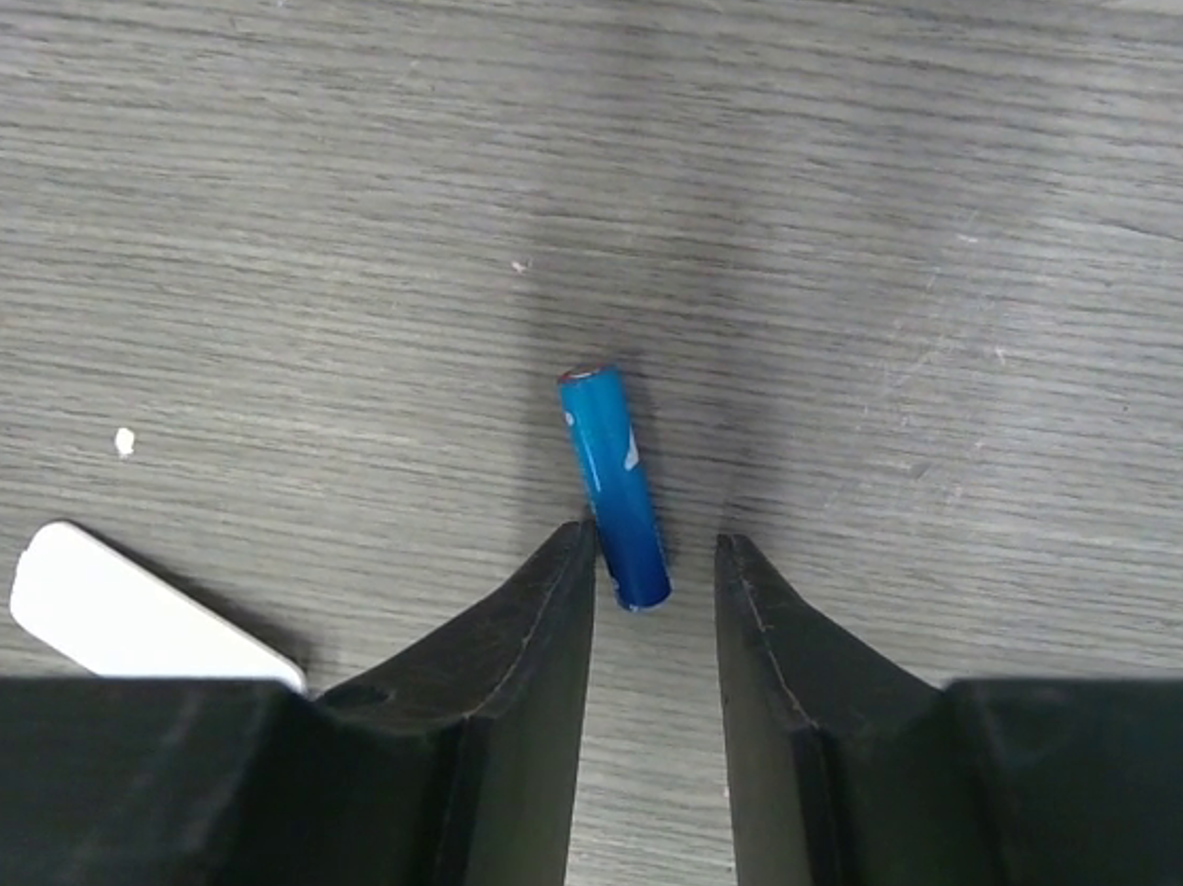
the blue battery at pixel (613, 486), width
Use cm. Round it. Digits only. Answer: 1
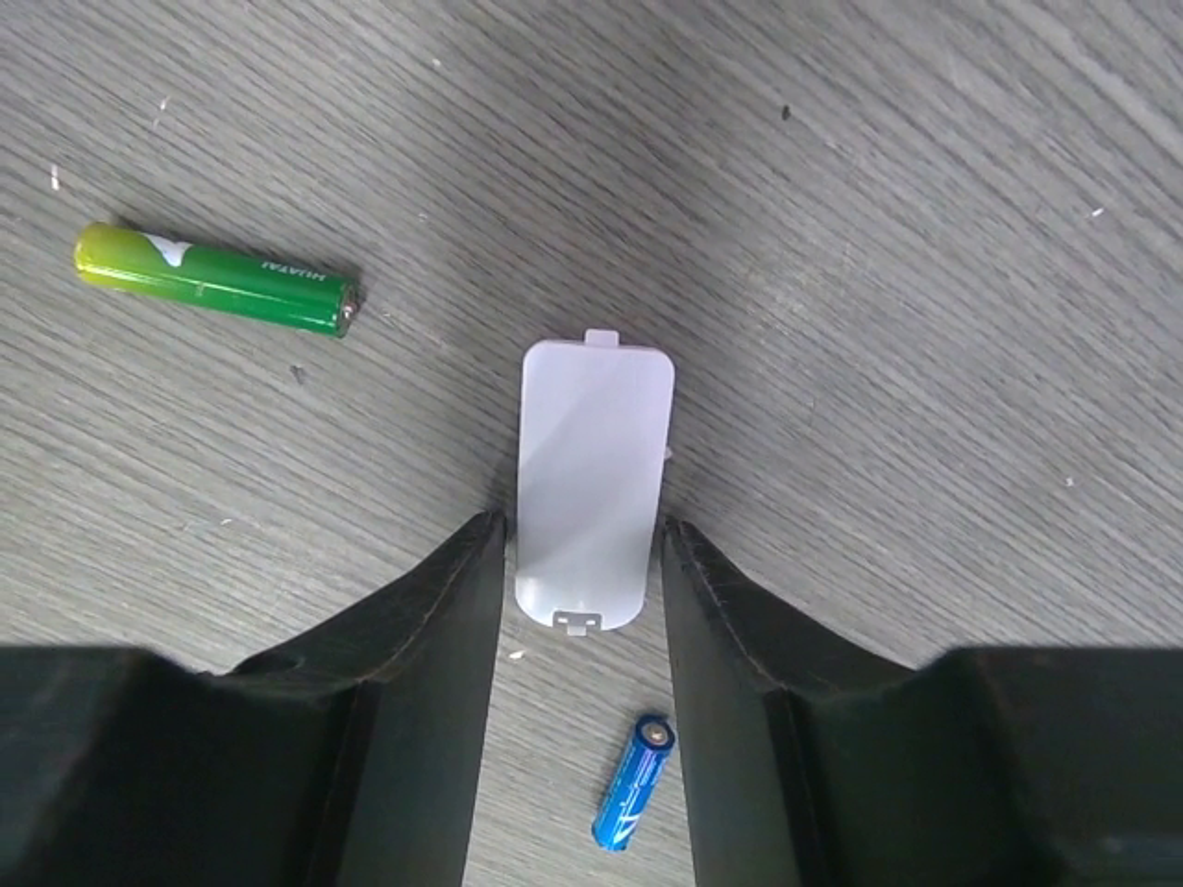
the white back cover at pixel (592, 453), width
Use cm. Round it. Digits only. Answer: 3
